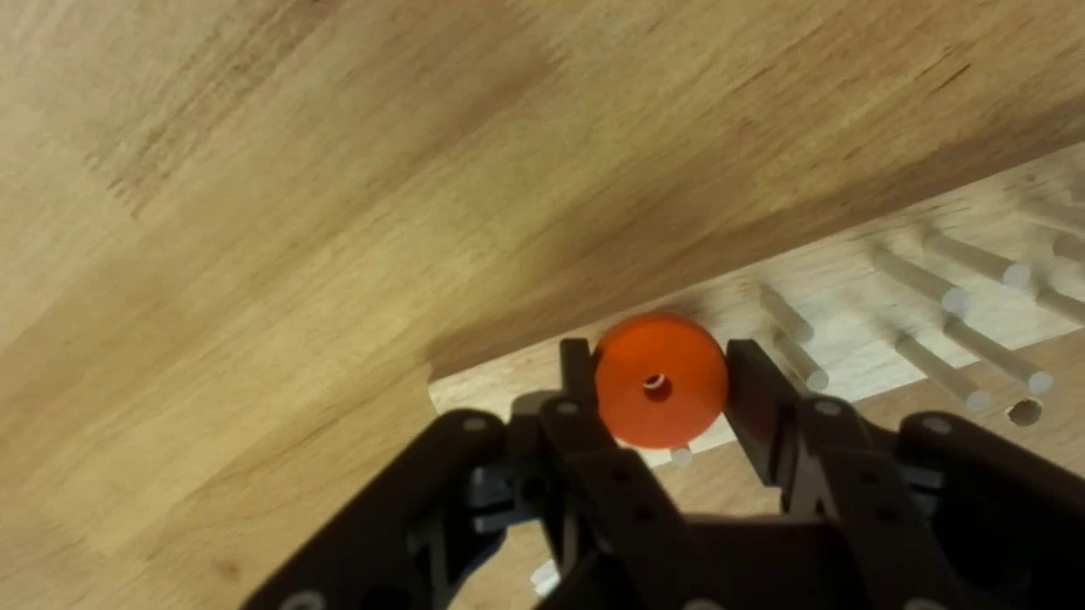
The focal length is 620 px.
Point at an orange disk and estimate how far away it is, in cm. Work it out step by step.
Position in the image: (675, 361)
Edges: (661, 313), (661, 449)
Apparent size = 449 - 313 = 136 px
Real size: about 3.7 cm
Distance = focal length * real size / apparent size = 620 * 3.7 / 136 = 16.9 cm
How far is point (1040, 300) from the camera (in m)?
0.180
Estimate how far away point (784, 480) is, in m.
0.132
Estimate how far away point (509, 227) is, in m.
0.191
